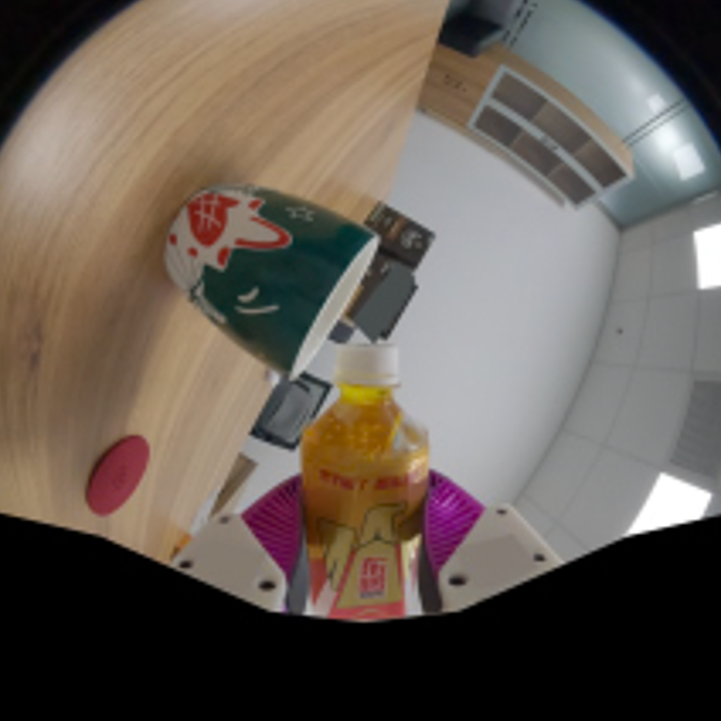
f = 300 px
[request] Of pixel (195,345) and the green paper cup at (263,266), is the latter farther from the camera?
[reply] no
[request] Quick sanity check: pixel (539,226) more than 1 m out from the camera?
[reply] yes
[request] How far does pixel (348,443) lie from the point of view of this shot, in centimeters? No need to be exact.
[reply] I'd say 10 cm.
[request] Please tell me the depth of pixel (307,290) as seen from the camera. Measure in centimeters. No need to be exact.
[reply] About 11 cm.
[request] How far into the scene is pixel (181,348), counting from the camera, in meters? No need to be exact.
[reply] Estimated at 0.20 m.
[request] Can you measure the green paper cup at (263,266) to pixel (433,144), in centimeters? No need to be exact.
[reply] It's about 229 cm.
